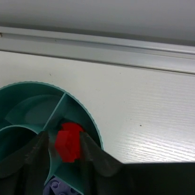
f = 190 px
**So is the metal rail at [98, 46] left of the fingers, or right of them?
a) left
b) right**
b

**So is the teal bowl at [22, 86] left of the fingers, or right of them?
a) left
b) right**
a

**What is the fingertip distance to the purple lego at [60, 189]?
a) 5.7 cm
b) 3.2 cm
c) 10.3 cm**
c

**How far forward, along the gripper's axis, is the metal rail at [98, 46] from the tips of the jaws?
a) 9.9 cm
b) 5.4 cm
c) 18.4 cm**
c

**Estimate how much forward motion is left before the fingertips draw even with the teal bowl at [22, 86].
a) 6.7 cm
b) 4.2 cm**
a

